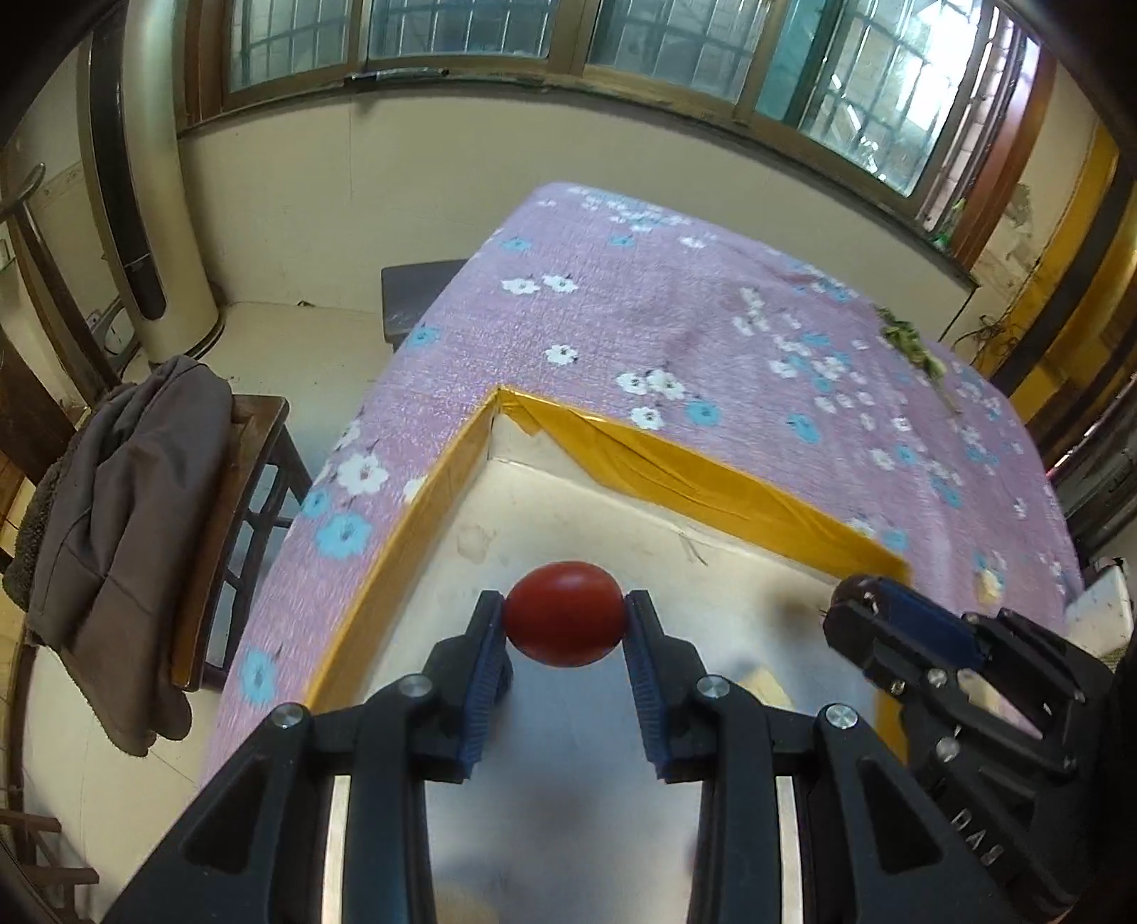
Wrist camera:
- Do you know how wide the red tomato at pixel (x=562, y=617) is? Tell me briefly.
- Around 1.2in, I'd say.
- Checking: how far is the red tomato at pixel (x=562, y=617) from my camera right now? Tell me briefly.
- 4.2in.
